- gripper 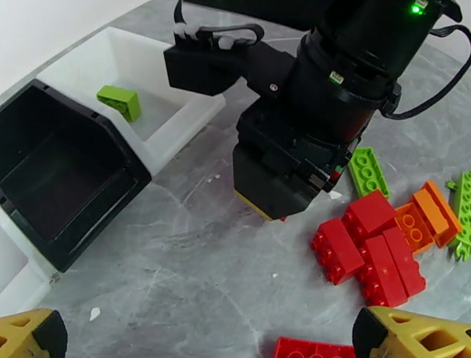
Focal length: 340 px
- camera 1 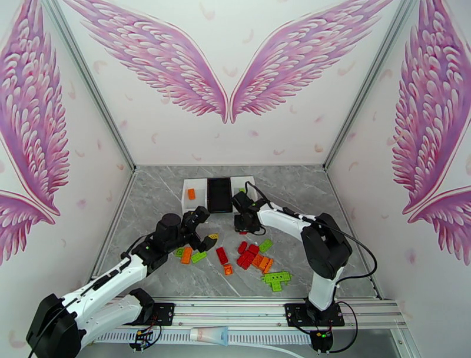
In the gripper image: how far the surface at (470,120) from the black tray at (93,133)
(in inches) Roughly 19.7 in
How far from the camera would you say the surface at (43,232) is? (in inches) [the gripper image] Roughly 11.3 in
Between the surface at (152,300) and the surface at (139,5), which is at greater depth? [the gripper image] The surface at (139,5)
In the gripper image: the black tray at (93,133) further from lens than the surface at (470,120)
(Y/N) N
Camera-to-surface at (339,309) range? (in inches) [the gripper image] Roughly 10.1 in
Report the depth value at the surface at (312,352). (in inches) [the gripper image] Roughly 8.6 in
